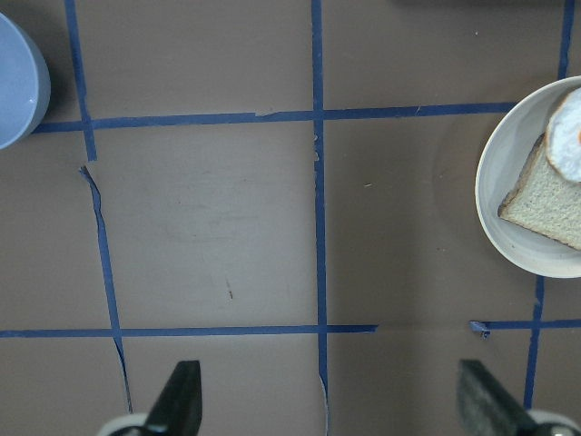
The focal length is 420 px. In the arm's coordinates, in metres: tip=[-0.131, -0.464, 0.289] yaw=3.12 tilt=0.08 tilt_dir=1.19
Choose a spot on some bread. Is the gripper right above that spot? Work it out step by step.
Bread: pixel (543, 202)
Going straight down, the gripper lands at: (314, 219)
Offset right in the image ≈ 0.229 m
Offset up in the image ≈ 0.020 m
Image right, in the arm's axes = (cos(yaw), sin(yaw)) = (cos(3.12), sin(3.12)) = (-1.000, 0.022)
Image up, in the arm's axes = (-sin(yaw), cos(yaw)) = (-0.022, -1.000)
Move = offset right · image right + offset up · image up = 0.229 · (-1.000, 0.022) + 0.020 · (-0.022, -1.000) = (-0.229, -0.015) m
Target = tip + move = (-0.131, -0.464) + (-0.229, -0.015) = (-0.360, -0.479) m
Distance to move = √((-0.229)² + (-0.015)²) = 0.229 m
Lined up (within 0.02 m)? 0.229 ≥ 0.02, so no
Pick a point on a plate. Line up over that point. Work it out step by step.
Plate: pixel (529, 250)
Going straight down, the gripper lands at: (314, 219)
Offset right in the image ≈ 0.228 m
Offset up in the image ≈ -0.034 m
Image right, in the arm's axes = (cos(yaw), sin(yaw)) = (cos(3.12), sin(3.12)) = (-1.000, 0.022)
Image up, in the arm's axes = (-sin(yaw), cos(yaw)) = (-0.022, -1.000)
Move = offset right · image right + offset up · image up = 0.228 · (-1.000, 0.022) + (-0.034) · (-0.022, -1.000) = (-0.227, 0.039) m
Target = tip + move = (-0.131, -0.464) + (-0.227, 0.039) = (-0.358, -0.425) m
Distance to move = √((-0.227)² + 0.039²) = 0.230 m
Lined up before moving (within 0.02 m)? 0.230 ≥ 0.02, so no
